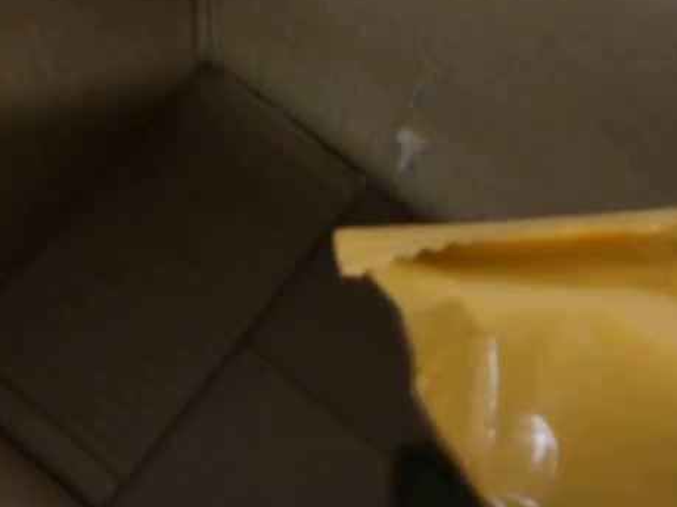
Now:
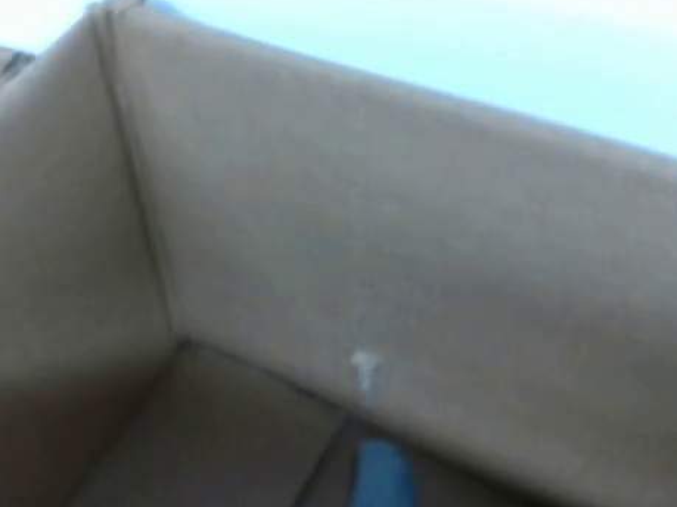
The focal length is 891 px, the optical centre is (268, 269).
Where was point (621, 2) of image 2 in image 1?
out of view
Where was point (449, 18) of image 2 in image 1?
out of view
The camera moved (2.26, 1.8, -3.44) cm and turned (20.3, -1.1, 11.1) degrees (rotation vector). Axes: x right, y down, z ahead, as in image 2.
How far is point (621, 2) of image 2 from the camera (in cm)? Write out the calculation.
Same point in image 1: out of view, so can't triangulate
Estimated depth ≈ 21.8 cm
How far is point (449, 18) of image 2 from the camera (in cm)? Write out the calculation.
Same point in image 1: out of view, so can't triangulate
Estimated depth ≈ 23.9 cm
